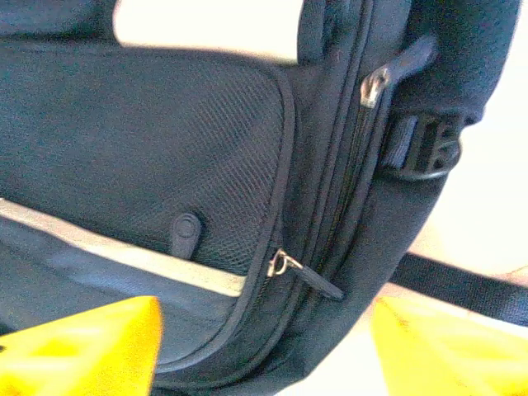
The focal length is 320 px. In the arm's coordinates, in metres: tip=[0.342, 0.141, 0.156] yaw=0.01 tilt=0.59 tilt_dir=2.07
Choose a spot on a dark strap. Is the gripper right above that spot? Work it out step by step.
Dark strap: at (501, 300)
Spot straight below the gripper: (307, 275)
Offset right in the image: about 0.104 m
Offset up in the image: about -0.023 m
Image right, in the arm's axes = (cos(yaw), sin(yaw)) = (cos(0.01), sin(0.01)) = (1.000, 0.010)
Image up, in the arm's axes = (-sin(yaw), cos(yaw)) = (-0.010, 1.000)
Move = offset right * image right + offset up * image up = 0.104 * (1.000, 0.010) + (-0.023) * (-0.010, 1.000) = (0.104, -0.022) m
Target = tip + move = (0.342, 0.141) + (0.104, -0.022) = (0.446, 0.119) m
Length of the move = sqrt(0.104^2 + (-0.022)^2) = 0.106 m
Lined up (within 0.02 m)? 0.106 >= 0.02, so no
